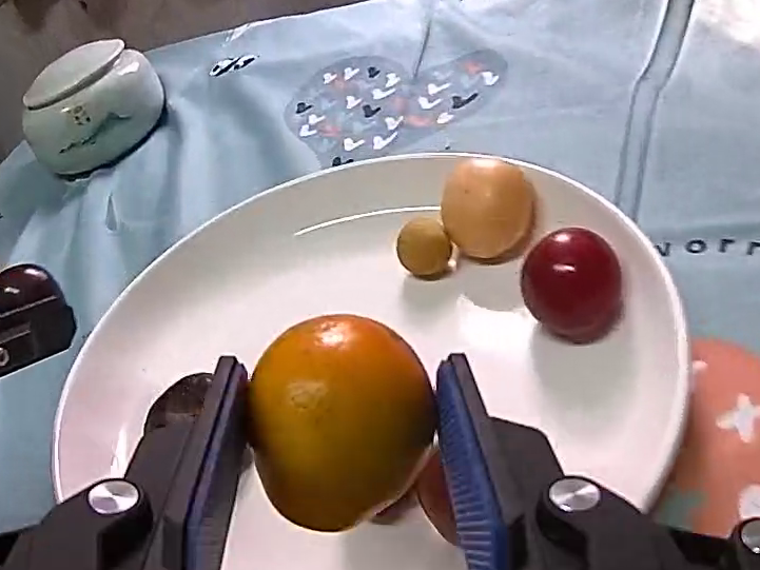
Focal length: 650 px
<question>If the box drawn around the orange fruit seen at (340,394) is expanded until it covers the tan round fruit seen at (487,209) too, which vertical edge of the box stays where it was, the left or right one?</question>
<answer>left</answer>
<question>Which of the tan round fruit seen at (487,209) or the orange fruit seen at (340,394) could the wrist camera touch with a shorter straight move?</question>
<answer>the orange fruit</answer>
<question>In a Ken Burns effect going from the tan round fruit seen at (487,209) to the orange fruit seen at (340,394), does the view drift left or right?</question>
<answer>left</answer>
<question>A helper must lay a rope straight from the camera to one object. Which requires the shortest rope, the orange fruit seen at (340,394) or the tan round fruit seen at (487,209)?</question>
<answer>the orange fruit</answer>
